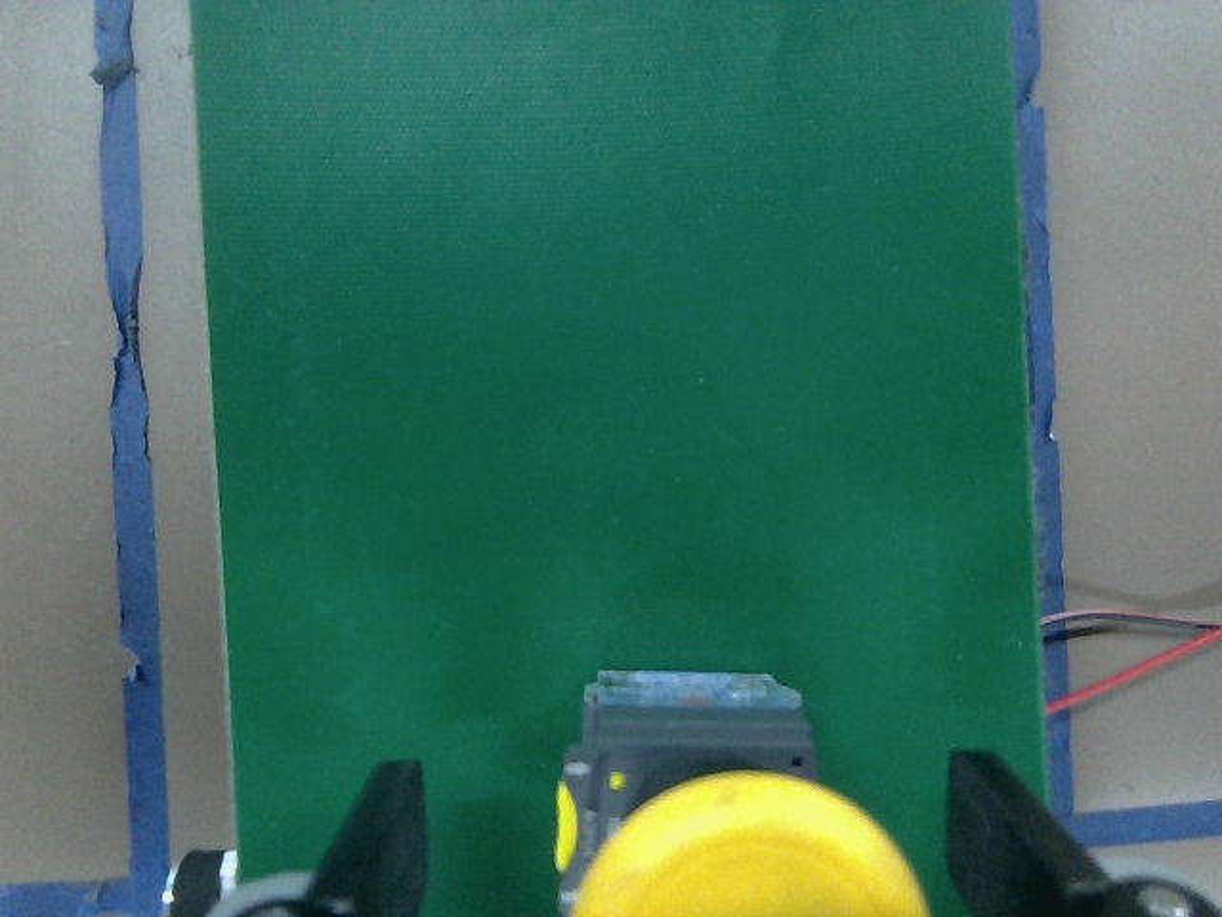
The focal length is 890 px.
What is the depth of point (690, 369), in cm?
16.2
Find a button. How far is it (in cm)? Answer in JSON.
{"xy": [747, 841], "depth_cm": 12.3}
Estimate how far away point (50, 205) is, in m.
0.228
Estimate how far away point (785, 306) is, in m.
0.163
